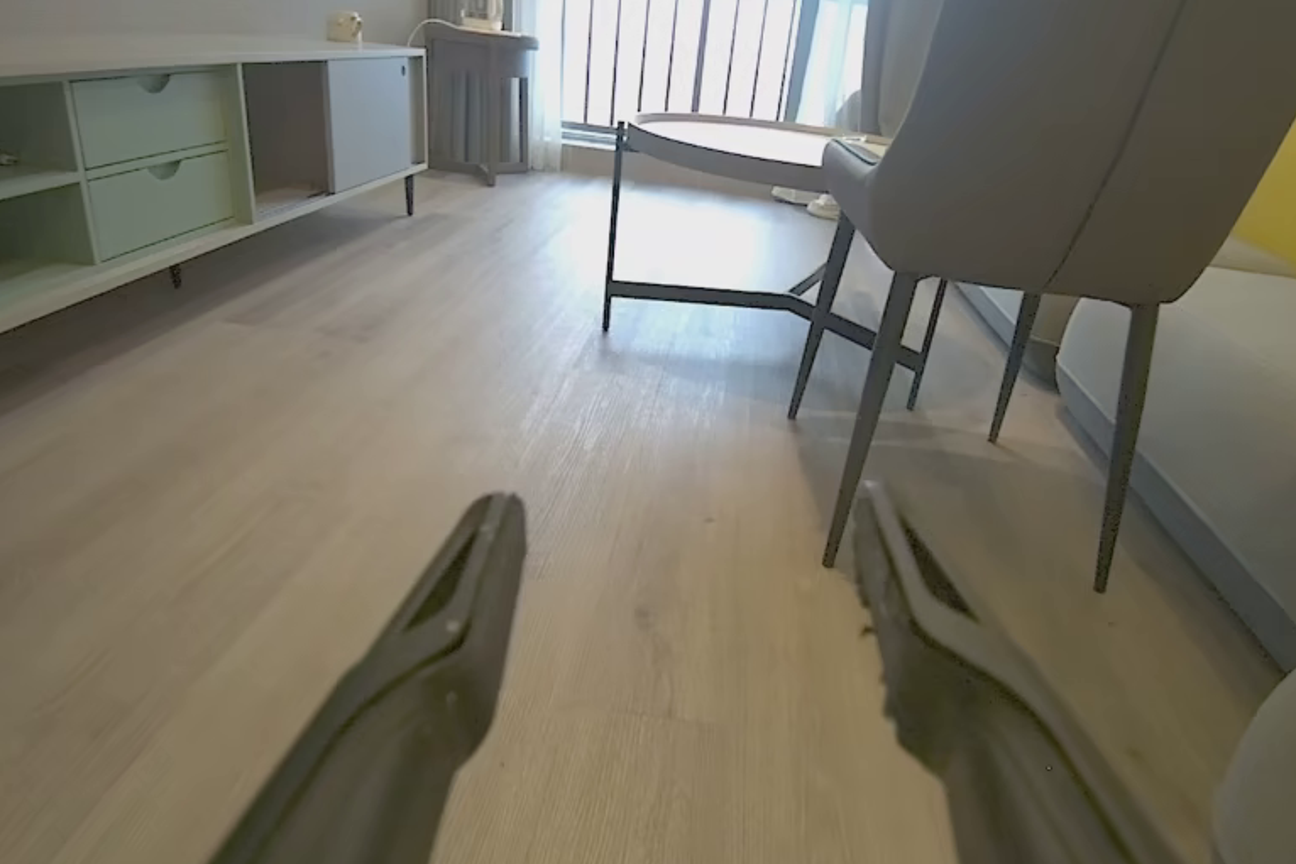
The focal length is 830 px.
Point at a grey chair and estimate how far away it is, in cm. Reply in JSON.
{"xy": [1088, 78], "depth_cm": 84.5}
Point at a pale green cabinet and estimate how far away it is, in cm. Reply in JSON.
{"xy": [90, 161], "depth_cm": 136.6}
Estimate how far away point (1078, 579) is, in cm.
118.5
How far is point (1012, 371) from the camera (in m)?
1.535
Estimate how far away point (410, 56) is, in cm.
250.4
